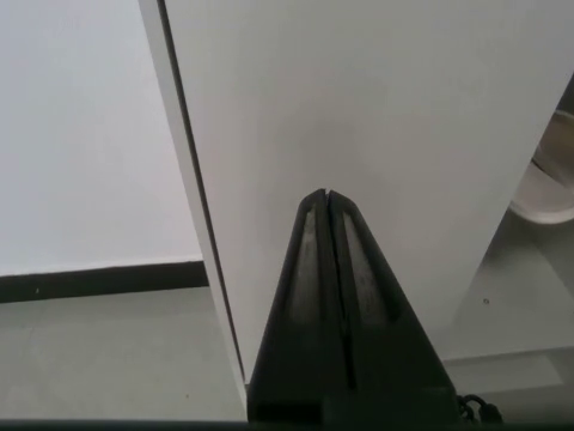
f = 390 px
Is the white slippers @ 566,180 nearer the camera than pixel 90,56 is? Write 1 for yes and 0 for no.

1

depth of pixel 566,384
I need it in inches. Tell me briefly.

From the lens, pixel 566,384 is about 23.2in away.

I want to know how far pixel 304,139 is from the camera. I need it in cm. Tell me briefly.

Pixel 304,139 sits 23.0cm from the camera.

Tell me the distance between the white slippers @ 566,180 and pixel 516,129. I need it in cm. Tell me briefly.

The estimated distance from pixel 516,129 to the white slippers @ 566,180 is 20.1cm.

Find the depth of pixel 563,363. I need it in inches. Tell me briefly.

Relative to the camera, pixel 563,363 sits at a depth of 23.1in.

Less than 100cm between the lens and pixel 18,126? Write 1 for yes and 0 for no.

1

